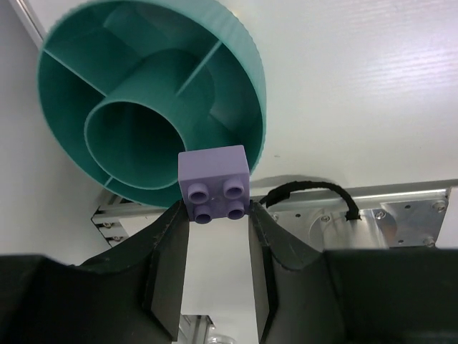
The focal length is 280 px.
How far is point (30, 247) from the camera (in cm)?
31.2
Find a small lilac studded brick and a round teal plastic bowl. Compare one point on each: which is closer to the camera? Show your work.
Small lilac studded brick: pixel (213, 175), depth ≈ 12.3 cm
Round teal plastic bowl: pixel (145, 80), depth ≈ 16.2 cm
Comparison: 12.3 < 16.2
Answer: small lilac studded brick
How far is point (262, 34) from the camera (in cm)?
22.3
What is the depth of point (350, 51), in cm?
22.3
